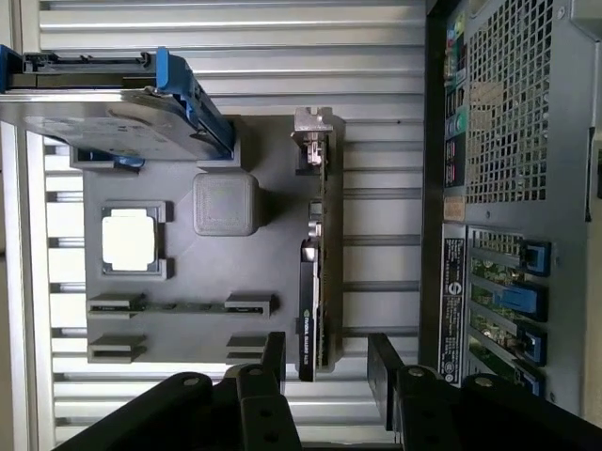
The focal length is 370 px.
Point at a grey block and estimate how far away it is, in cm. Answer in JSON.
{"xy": [227, 201], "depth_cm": 16.8}
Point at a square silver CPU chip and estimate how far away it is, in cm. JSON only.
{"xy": [128, 240], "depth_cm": 29.4}
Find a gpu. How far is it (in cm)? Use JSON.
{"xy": [315, 255], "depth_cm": 23.5}
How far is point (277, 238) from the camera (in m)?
0.307
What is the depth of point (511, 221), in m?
0.194
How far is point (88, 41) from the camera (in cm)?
30.9
